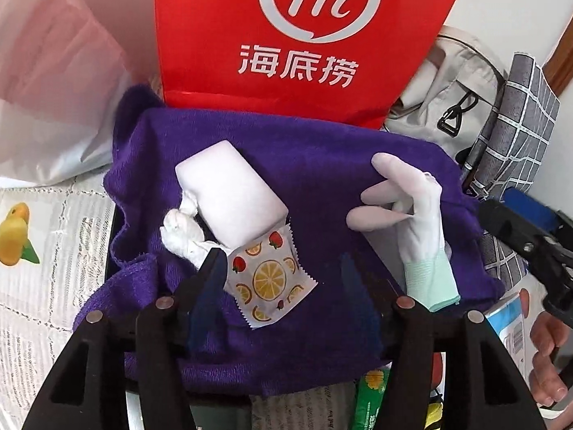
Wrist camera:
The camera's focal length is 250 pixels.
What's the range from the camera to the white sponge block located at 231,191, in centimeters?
17.5 cm
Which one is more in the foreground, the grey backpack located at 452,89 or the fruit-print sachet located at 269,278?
the fruit-print sachet
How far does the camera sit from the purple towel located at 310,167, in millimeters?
242 mm
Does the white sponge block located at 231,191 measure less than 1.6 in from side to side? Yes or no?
no
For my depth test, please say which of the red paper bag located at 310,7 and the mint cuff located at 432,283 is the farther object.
the mint cuff
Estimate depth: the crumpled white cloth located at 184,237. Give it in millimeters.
159 mm
